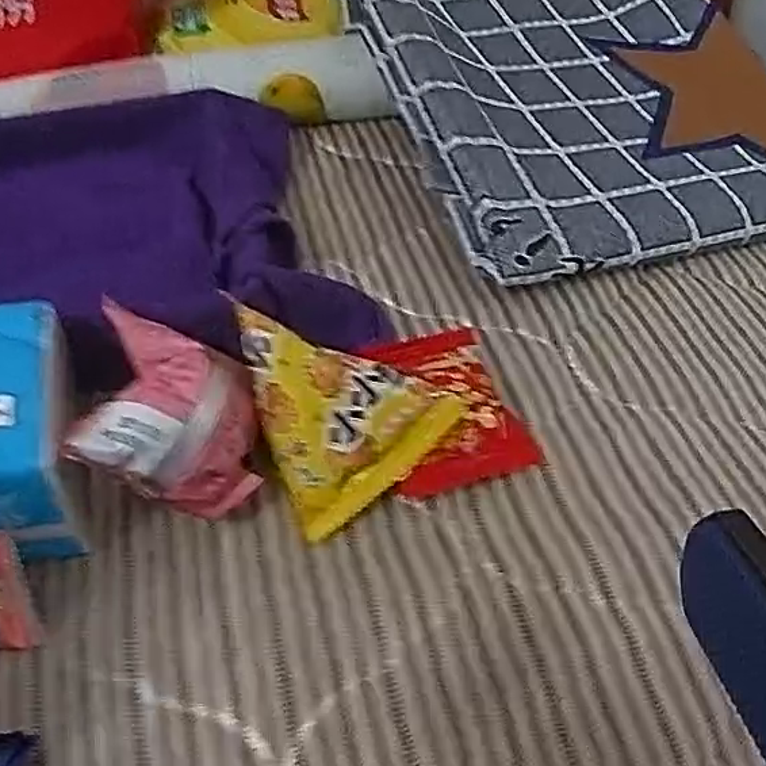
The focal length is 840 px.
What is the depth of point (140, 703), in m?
0.233
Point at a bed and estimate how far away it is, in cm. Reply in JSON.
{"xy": [623, 693], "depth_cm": 23.2}
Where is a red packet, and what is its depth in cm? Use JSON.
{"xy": [481, 402], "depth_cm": 31.0}
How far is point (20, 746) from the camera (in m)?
0.210
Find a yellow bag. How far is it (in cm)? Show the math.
Location: (339, 422)
Edge pixels: (292, 515), (356, 356)
Apparent size = sqrt((356 - 292)^2 + (515 - 356)^2) = 171 px
Real size: about 6.1 cm
Distance = focal length * real size / apparent size = 840 * 6.1 / 171 = 30.0 cm
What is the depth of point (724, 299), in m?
0.389
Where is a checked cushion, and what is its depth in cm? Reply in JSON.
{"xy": [596, 111], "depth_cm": 47.9}
